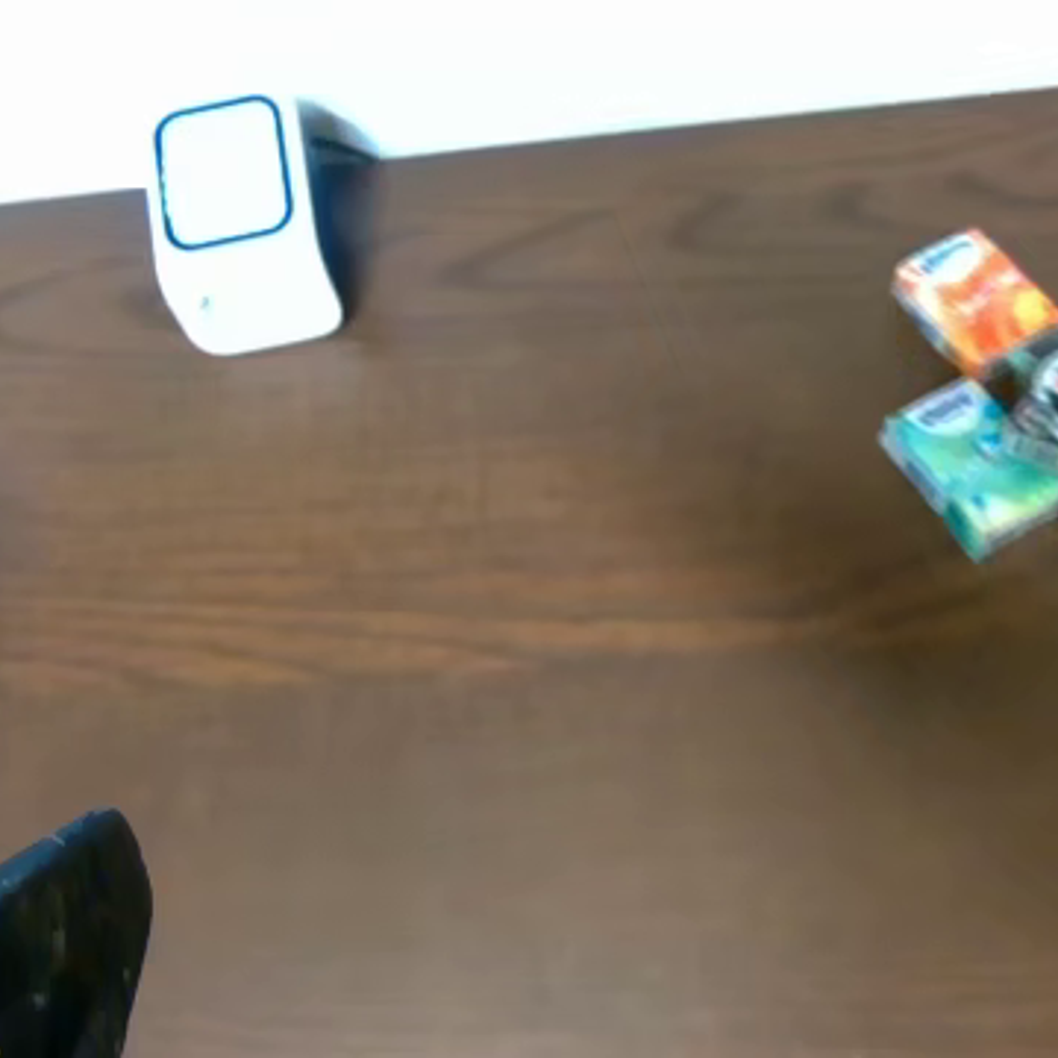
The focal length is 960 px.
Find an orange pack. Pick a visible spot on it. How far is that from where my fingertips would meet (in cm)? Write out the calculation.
Where the fingertips would meet: pixel (603, 875), depth: about 9.5 cm
Orange pack: pixel (977, 307), depth: about 48.4 cm
Ahead = object depth - fingertip depth = 48.4 - 9.5 = 38.9 cm
Right of the fingertips: about 18.9 cm
Down from the fingertips: about -14.6 cm
Straight-line distance = sqrt(ahead^2 + right^2 + down^2) = sqrt(38.9^2 + 18.9^2 + (-14.6)^2) = 45.6 cm
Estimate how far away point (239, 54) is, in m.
0.537
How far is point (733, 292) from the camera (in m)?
0.538
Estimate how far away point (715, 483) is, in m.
0.484
